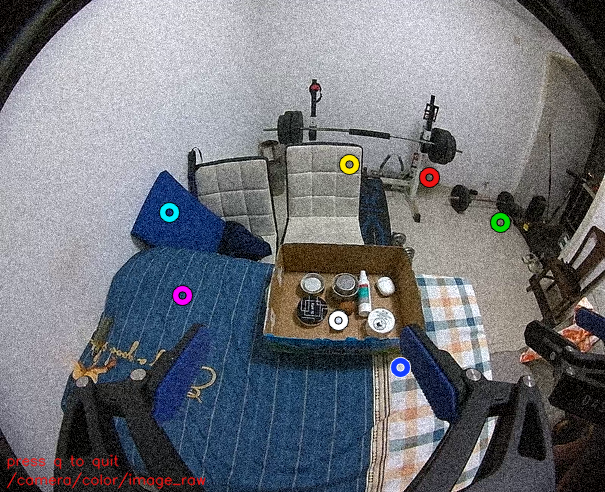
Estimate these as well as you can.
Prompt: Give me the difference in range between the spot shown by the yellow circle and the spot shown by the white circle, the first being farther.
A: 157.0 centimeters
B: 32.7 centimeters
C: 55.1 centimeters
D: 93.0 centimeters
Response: C

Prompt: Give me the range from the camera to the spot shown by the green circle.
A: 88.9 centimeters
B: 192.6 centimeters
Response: B

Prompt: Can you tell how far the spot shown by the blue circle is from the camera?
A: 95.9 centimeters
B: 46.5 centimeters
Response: B

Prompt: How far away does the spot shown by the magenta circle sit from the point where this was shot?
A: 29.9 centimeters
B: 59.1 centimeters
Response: B

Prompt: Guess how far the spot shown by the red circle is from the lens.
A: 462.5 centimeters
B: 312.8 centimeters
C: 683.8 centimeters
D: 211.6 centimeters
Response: D

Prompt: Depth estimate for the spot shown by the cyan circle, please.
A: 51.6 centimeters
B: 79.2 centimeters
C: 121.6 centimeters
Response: B

